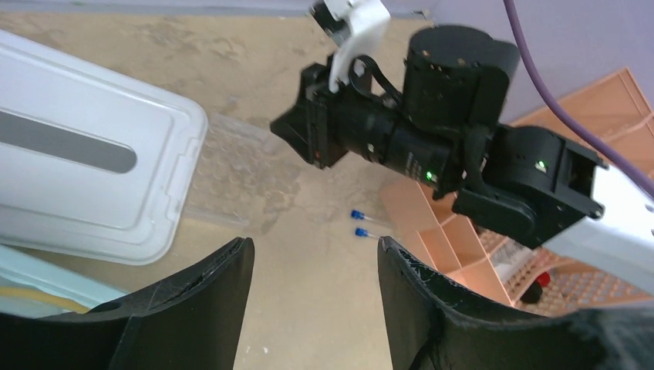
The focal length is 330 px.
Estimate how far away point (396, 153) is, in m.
0.270
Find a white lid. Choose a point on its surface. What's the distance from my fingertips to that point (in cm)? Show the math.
Where the fingertips would meet: at (314, 244), depth: about 14.8 cm
White lid: at (102, 134), depth: about 36.7 cm
Ahead = object depth - fingertip depth = 36.7 - 14.8 = 21.9 cm
Right of the fingertips: about -24.8 cm
Down from the fingertips: about -8.5 cm
Distance = sqrt(ahead^2 + right^2 + down^2) = sqrt(21.9^2 + (-24.8)^2 + (-8.5)^2) = 34.2 cm
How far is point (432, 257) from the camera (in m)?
0.523
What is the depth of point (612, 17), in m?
0.544
